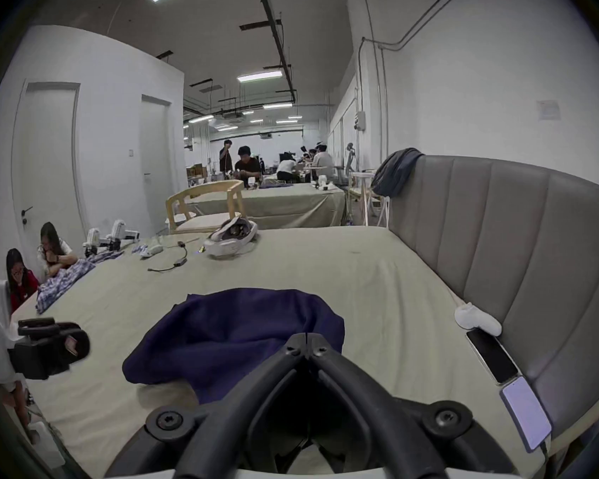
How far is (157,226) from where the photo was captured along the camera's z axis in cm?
279.6

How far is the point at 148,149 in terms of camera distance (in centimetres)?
242.6

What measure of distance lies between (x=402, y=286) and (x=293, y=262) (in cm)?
36.7

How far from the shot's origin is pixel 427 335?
339mm

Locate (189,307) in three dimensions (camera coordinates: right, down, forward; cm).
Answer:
(-19.2, 11.7, 30.4)

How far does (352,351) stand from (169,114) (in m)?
4.315

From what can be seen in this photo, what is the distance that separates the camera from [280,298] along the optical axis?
0.340 metres

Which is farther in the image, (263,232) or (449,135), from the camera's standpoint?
(449,135)

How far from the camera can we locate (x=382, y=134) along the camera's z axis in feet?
10.271

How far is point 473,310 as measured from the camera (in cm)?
33.1

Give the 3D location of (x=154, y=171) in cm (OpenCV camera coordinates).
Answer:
(-239.5, -113.8, 266.5)

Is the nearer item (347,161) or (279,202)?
(279,202)

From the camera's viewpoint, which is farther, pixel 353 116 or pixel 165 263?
pixel 353 116

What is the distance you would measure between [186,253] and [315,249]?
0.577 meters

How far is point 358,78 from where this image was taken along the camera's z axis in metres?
3.275

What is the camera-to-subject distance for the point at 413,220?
70.5 centimetres

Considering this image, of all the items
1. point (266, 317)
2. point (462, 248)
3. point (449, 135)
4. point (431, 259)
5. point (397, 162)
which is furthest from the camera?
point (449, 135)

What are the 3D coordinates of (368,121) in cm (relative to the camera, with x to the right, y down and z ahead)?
(124.8, -219.5, 316.0)

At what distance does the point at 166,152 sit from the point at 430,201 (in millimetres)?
3941

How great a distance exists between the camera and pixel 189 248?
2.913 feet

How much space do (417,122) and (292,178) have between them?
9.819 feet

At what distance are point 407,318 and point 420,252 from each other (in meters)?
0.367

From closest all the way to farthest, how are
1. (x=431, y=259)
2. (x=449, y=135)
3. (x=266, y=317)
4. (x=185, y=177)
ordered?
(x=266, y=317) < (x=431, y=259) < (x=449, y=135) < (x=185, y=177)
